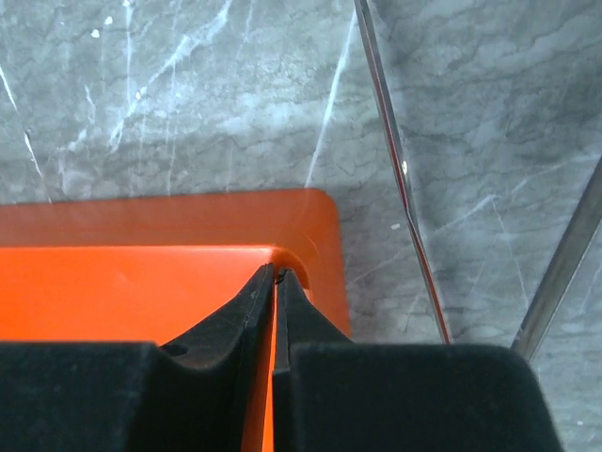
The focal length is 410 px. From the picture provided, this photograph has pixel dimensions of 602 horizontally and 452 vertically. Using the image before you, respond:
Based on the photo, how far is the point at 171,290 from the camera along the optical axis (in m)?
0.176

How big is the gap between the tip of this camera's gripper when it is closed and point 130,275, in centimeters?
7.1

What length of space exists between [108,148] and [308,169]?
0.116 meters

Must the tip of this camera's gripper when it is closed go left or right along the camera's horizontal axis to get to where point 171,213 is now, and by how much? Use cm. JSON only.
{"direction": "left", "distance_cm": 5.5}

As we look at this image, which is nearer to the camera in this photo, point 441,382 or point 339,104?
point 441,382

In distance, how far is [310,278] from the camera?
155mm

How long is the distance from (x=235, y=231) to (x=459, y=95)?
4.40 inches

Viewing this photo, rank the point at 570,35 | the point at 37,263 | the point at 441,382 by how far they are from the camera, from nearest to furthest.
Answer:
the point at 441,382, the point at 570,35, the point at 37,263

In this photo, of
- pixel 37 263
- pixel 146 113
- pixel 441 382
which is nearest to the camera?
pixel 441 382

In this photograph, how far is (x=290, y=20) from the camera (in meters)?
0.179

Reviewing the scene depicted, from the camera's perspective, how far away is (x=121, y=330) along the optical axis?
0.194 meters

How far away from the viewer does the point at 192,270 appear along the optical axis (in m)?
0.167

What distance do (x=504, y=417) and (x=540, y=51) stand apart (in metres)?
0.176

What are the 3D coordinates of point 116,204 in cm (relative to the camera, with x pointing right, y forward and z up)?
(-10.6, 23.0, 1.2)

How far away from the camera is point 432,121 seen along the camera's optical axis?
0.182 meters

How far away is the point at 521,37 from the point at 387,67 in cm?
5.3

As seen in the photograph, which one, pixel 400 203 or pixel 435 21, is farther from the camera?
pixel 400 203

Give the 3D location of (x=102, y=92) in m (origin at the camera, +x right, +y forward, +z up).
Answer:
(-0.106, 0.214, 0.071)

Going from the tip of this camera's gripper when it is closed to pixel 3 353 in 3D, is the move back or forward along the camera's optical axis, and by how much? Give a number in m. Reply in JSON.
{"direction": "back", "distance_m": 0.117}

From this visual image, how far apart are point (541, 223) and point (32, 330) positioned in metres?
0.256

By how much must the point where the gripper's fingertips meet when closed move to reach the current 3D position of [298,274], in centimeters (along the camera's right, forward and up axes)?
(0.9, 0.4, 0.0)

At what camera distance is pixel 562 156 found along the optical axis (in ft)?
0.578

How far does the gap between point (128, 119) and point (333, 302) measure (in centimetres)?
14.6

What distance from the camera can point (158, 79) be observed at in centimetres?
20.4

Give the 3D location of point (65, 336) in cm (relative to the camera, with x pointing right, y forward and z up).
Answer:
(-11.9, 20.2, -5.6)

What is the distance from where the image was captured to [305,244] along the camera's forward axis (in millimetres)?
161
